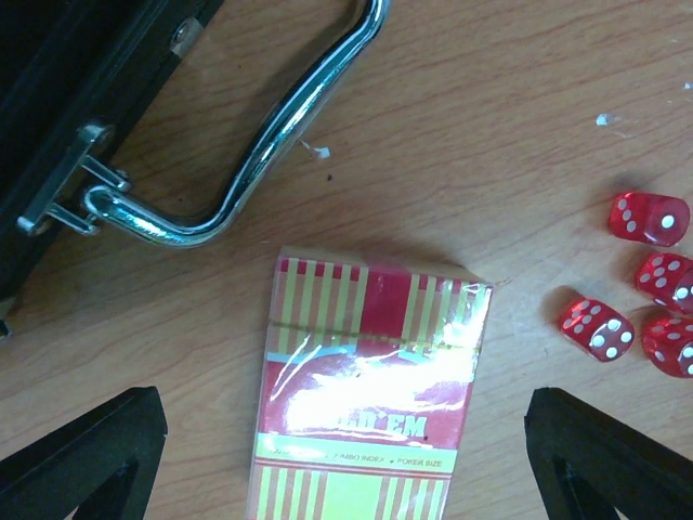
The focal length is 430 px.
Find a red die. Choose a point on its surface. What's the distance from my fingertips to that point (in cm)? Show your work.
Where the fingertips would meet: pixel (345, 415), depth ≈ 9.5 cm
Red die: pixel (643, 217), depth ≈ 13.3 cm
Ahead = object depth - fingertip depth = 13.3 - 9.5 = 3.8 cm
Right of the fingertips ≈ 9.5 cm
Down from the fingertips ≈ -4.9 cm
Total distance = sqrt(ahead^2 + right^2 + down^2) = sqrt(3.8^2 + 9.5^2 + (-4.9)^2) = 11.3 cm
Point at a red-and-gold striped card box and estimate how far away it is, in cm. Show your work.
Location: (374, 340)
Edges: (263, 382), (466, 407)
Apparent span = sqrt((466 - 263)^2 + (407 - 382)^2) = 205 px
True span ≈ 6.3 cm
Depth = focal length * true span / apparent span = 430 * 6.3 / 205 = 13.2 cm
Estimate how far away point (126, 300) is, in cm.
13.8
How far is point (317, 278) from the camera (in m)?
0.122
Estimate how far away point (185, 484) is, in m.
0.153
